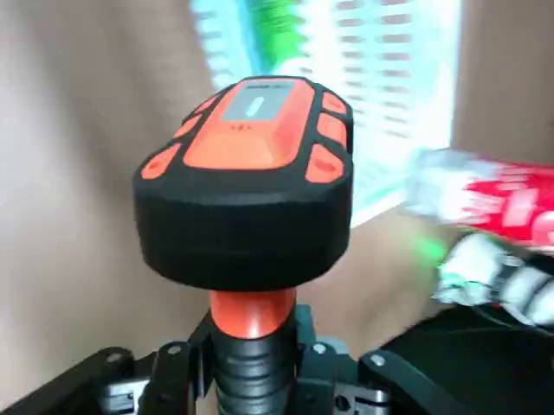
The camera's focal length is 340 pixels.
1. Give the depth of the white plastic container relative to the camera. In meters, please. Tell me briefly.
0.375 m or so.
